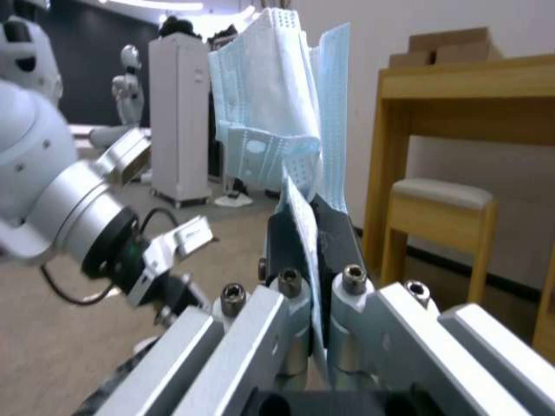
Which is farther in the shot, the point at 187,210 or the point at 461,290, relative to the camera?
the point at 187,210

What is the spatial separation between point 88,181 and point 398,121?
1526 mm

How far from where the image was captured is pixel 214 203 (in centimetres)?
260.3

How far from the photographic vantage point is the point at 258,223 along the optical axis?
85.20 inches

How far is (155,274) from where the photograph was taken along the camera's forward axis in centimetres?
31.2

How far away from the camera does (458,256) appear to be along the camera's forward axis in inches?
63.28

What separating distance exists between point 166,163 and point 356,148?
62.44 inches

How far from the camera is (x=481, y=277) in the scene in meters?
1.039

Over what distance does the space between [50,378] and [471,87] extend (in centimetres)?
160.6

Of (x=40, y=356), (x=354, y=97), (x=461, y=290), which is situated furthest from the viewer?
(x=354, y=97)

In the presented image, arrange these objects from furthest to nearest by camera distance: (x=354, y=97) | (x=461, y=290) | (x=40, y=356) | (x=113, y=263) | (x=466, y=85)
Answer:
1. (x=354, y=97)
2. (x=461, y=290)
3. (x=466, y=85)
4. (x=40, y=356)
5. (x=113, y=263)

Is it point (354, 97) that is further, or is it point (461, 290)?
point (354, 97)

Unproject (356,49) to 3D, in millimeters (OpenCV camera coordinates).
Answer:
(540, -824, 1947)

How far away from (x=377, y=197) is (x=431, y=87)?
0.453 metres

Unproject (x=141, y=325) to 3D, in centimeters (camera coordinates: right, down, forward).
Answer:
(-50.0, 32.1, 102.2)

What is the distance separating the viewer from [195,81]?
2.328 m

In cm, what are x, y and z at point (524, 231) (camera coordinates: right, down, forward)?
(122.0, 8.6, 138.9)

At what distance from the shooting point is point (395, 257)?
1.294m

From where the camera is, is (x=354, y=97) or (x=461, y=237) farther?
(x=354, y=97)

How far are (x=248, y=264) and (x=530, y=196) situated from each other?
1.426m

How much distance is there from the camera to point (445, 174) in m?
1.625

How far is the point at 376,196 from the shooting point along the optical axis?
1.449 meters

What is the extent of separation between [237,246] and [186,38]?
4.459 ft
